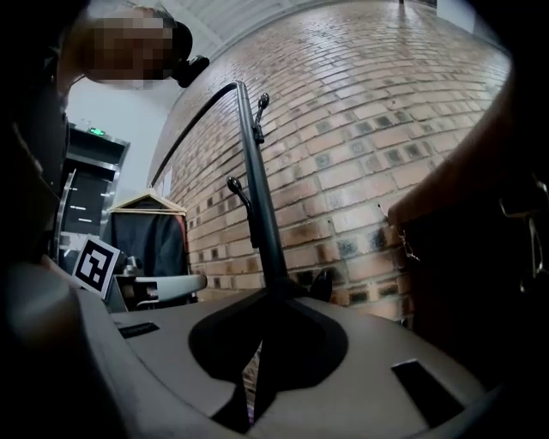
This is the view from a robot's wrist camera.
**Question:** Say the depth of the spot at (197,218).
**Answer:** 61.3 cm

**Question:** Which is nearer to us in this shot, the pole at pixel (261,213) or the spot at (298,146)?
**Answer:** The pole at pixel (261,213)

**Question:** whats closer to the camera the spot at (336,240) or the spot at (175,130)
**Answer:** The spot at (336,240)

